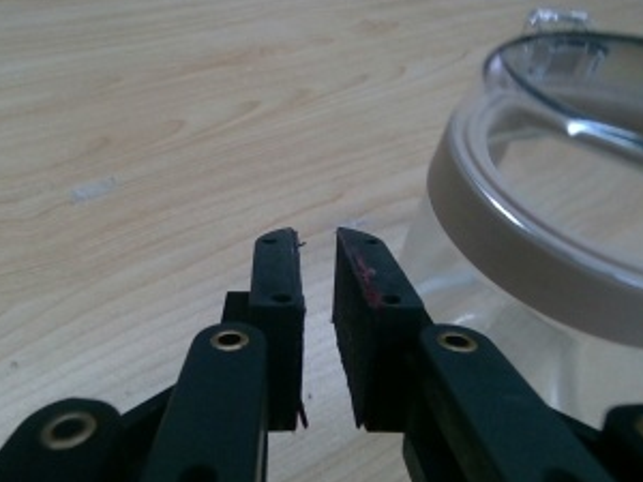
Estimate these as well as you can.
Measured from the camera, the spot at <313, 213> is twenty-three centimetres away.
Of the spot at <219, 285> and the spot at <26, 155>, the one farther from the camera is the spot at <26, 155>.
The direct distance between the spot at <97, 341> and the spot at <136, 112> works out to fifteen centimetres.
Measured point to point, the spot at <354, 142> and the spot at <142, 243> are thirteen centimetres apart.
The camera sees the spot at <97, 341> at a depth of sixteen centimetres.
